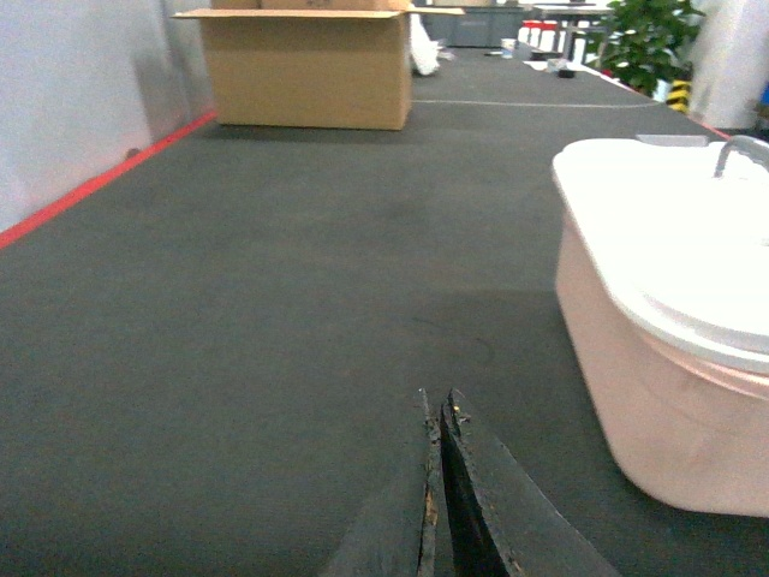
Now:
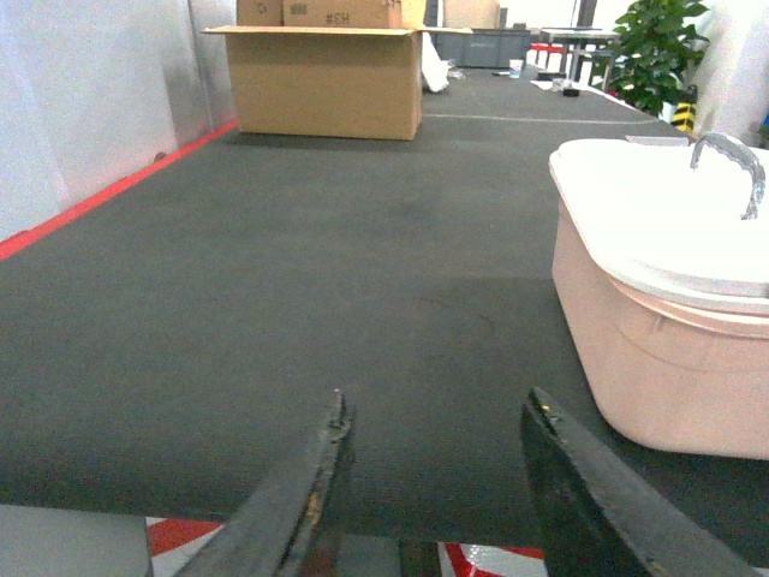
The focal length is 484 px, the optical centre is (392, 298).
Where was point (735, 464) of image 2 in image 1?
out of view
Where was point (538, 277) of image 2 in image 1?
[540, 289]
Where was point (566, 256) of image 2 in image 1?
[573, 274]
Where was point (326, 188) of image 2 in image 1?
[309, 186]
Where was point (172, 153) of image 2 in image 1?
[145, 149]
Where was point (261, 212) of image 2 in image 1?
[239, 216]
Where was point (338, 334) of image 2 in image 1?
[320, 365]
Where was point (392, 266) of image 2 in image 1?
[380, 279]
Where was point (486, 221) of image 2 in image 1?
[481, 223]
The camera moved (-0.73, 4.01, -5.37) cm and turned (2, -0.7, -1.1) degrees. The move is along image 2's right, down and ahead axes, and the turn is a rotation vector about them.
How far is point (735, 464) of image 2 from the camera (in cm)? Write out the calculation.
Match in image 1: out of view, so can't triangulate
Estimated depth ≈ 36.6 cm
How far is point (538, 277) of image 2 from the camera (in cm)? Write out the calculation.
Match in image 1: (540, 289)
Lens distortion: small
With the camera's turn undone = (540, 289) rotated by (-2, 0.7, 1.1) degrees = (546, 309)
Shift in y = 309 − 277 = 32 px
Pixels from centre = 309 − 298 = 11 px
Depth = (focal length × move down − pixels from centre × move ahead) ÷ shift = (484 × 4.01 − 11 × (-5.37)) ÷ 32 = (1940.84 − (-59.07)) ÷ 32 = 1999.91 ÷ 32 = 62.5 cm
